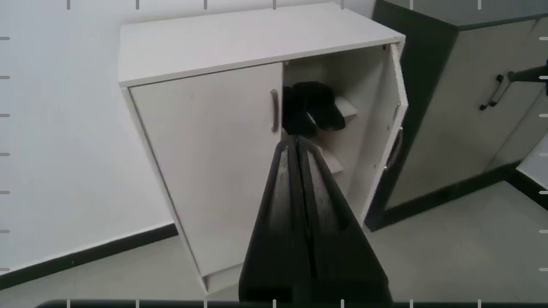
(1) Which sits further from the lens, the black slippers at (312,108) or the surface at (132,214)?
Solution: The surface at (132,214).
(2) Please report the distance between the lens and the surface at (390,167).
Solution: 897 mm.
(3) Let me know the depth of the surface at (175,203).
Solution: 578 mm.
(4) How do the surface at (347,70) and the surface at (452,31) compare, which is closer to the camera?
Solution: The surface at (452,31).
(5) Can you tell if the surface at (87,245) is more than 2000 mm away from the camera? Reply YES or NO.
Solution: NO.
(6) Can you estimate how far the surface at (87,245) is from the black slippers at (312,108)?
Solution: 899 mm.
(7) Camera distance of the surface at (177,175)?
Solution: 535 mm.
